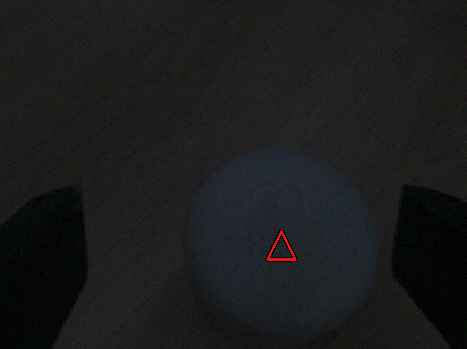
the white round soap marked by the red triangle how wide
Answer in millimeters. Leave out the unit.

61

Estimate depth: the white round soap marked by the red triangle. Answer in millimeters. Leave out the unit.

129

